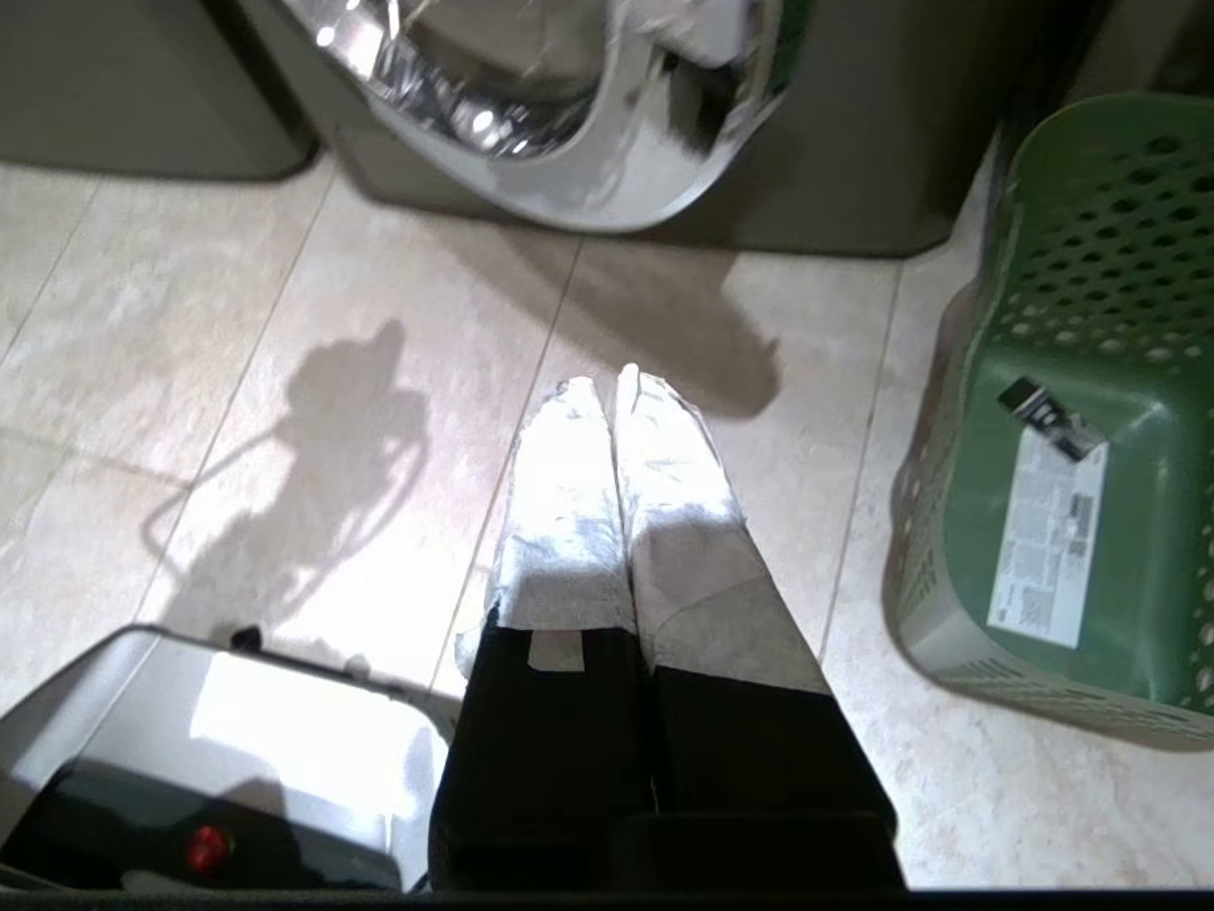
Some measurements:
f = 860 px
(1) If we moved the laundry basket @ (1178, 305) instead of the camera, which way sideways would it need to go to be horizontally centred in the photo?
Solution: left
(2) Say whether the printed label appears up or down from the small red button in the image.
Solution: up
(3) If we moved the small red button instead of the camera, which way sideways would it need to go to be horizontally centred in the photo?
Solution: right
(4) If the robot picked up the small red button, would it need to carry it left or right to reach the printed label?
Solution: right
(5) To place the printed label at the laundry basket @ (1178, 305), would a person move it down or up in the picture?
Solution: up
